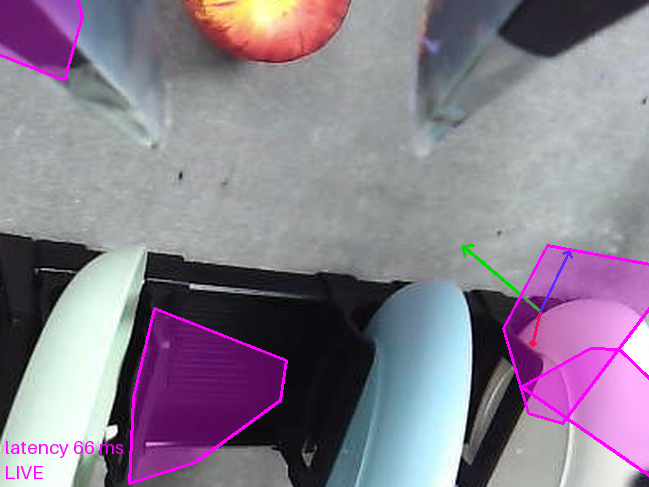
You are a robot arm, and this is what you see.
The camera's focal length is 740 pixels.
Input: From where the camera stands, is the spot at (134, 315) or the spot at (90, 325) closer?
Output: the spot at (90, 325)
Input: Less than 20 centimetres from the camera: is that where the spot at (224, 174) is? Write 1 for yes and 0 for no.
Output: 0
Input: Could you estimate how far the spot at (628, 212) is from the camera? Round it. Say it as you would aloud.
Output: fifty-three centimetres
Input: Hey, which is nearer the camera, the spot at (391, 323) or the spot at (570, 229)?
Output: the spot at (391, 323)
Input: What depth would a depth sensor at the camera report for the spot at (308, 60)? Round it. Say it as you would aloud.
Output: thirty-eight centimetres
